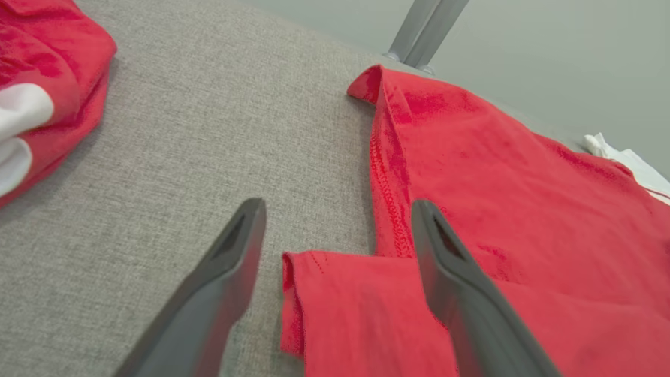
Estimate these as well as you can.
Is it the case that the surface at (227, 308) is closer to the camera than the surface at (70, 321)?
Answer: yes
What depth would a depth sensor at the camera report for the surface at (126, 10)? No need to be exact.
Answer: 231 millimetres
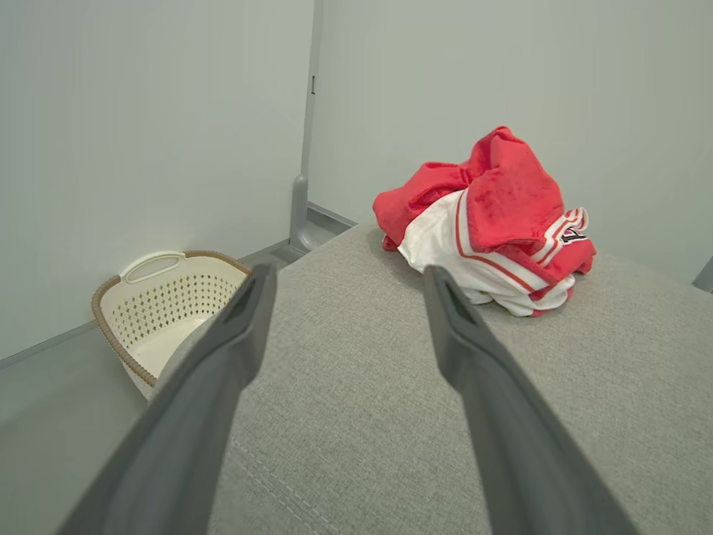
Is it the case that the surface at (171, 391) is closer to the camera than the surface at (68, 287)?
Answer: yes
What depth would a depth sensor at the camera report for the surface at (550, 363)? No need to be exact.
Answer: 292 millimetres
